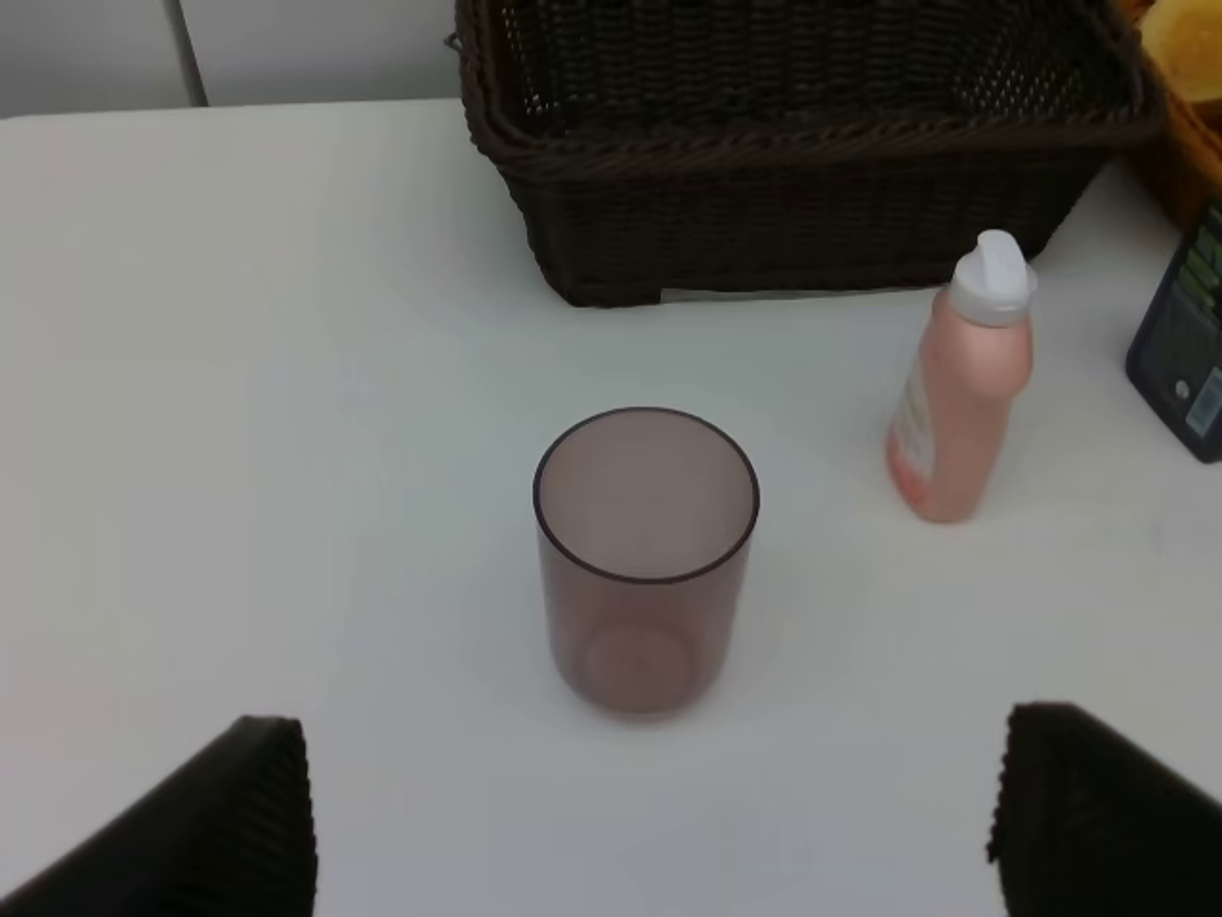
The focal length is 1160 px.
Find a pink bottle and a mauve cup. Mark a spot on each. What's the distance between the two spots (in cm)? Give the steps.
Pink bottle: at (974, 362), depth ≈ 41.4 cm
Mauve cup: at (646, 495), depth ≈ 39.9 cm
Gap across the image ≈ 12.6 cm
Depth gap = 41.4 − 39.9 = 1.5 cm
Straight-line distance = √(gap across the image² + depth gap²) = √(12.6² + 1.5²) = 12.7 cm
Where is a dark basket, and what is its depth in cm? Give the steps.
Pixel: (680, 144)
Edge pixels: (485, 152), (1110, 152)
Apparent size = 1110 − 485 = 625 px
Actual size ≈ 26.0 cm
Depth = focal length × actual size ÷ apparent size = 1160 × 26.0 ÷ 625 = 48.3 cm
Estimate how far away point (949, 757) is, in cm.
40.6
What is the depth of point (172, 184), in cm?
60.4
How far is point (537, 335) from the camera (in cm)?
53.9
